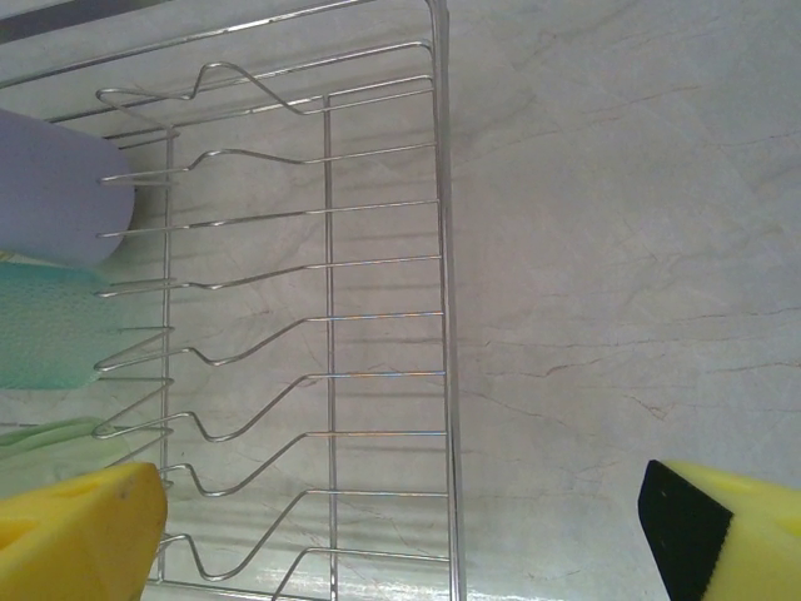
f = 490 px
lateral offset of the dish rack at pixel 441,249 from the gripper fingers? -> 0.9 in to the right to line up with the dish rack at pixel 441,249.
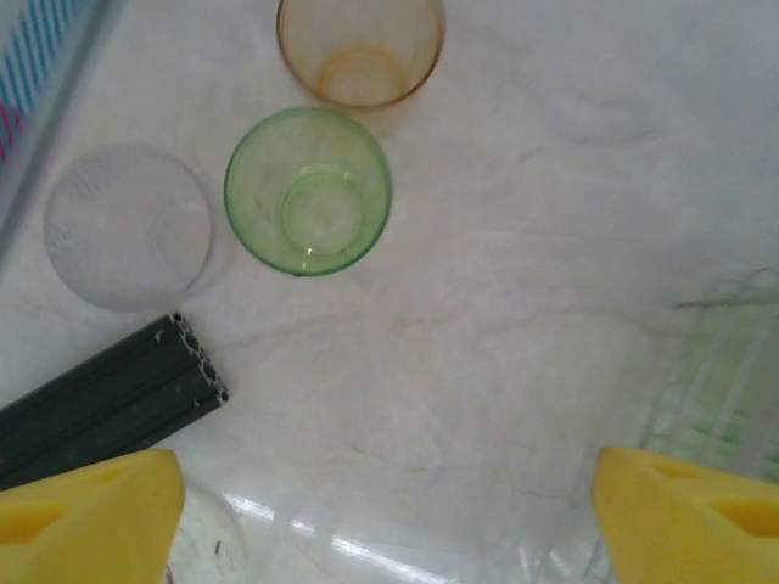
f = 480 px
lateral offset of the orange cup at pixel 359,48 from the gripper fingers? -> 0.5 in to the left to line up with the orange cup at pixel 359,48.
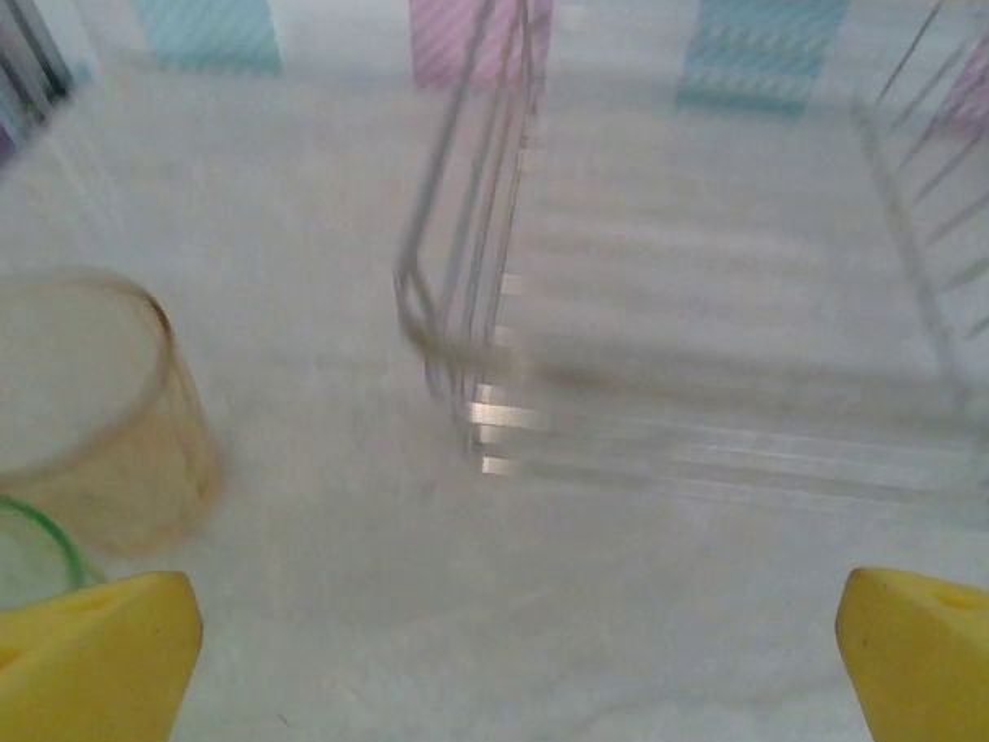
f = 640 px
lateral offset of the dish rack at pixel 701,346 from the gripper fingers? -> 3.4 in to the right to line up with the dish rack at pixel 701,346.
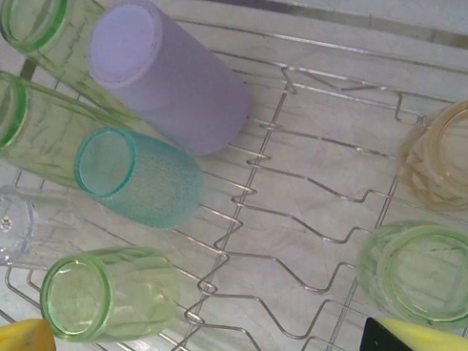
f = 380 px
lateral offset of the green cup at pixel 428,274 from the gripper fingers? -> 4.8 in to the right to line up with the green cup at pixel 428,274.
